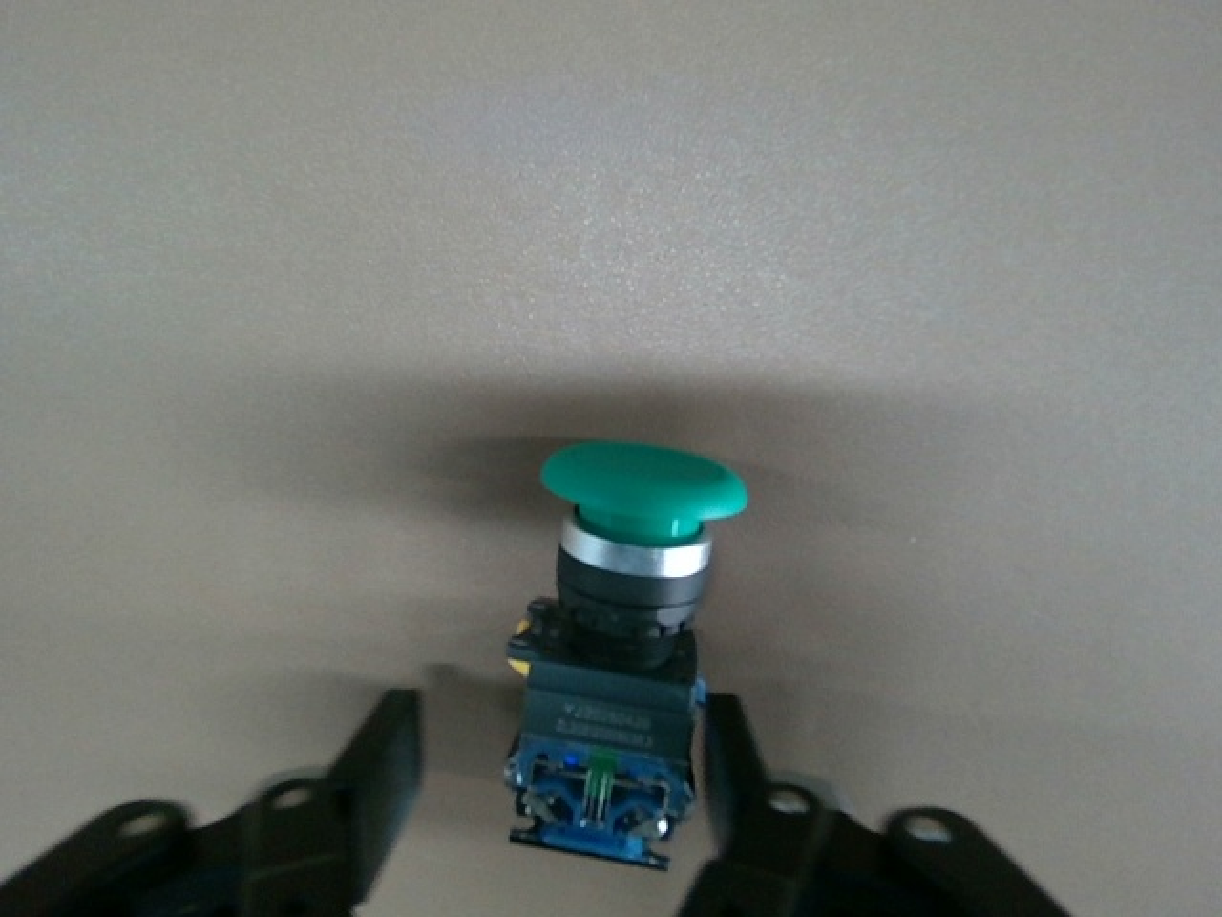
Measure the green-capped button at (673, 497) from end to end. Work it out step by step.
True size ≈ 3.7 cm
Edge pixels: (546, 483), (745, 506)
Size in the image = √((745 - 546)² + (506 - 483)²) = 200 px
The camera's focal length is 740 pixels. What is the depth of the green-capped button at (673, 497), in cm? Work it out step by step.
Distance from the camera = focal length · true size / size in the image = 740 · 3.7 / 200 = 13.7 cm
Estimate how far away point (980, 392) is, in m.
0.15
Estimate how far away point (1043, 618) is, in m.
0.16
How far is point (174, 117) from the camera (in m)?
0.15
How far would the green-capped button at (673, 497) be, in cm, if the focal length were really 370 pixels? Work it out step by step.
Distance from the camera = focal length · true size / size in the image = 370 · 3.7 / 200 = 6.8 cm
